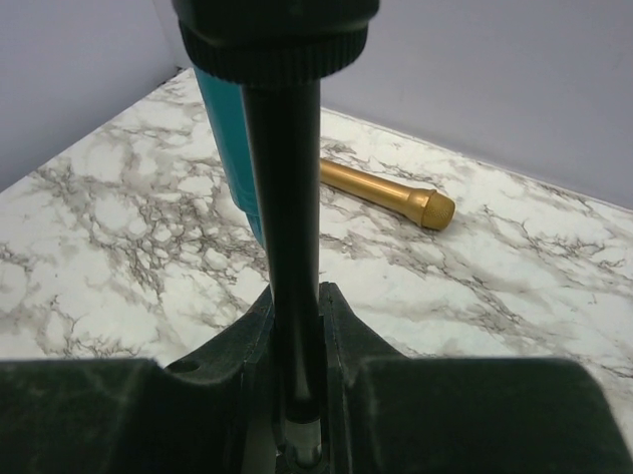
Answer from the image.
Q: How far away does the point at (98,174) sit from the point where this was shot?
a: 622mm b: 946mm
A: a
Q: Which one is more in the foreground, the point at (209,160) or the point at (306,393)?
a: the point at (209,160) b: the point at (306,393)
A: b
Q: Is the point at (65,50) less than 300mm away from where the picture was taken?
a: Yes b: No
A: b
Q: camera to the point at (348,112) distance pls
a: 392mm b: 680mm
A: b
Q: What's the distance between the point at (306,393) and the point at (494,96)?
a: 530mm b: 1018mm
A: a
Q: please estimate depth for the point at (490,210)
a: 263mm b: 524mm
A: b
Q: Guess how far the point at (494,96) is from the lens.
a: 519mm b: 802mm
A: a
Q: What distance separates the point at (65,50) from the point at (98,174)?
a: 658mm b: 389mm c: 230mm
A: c
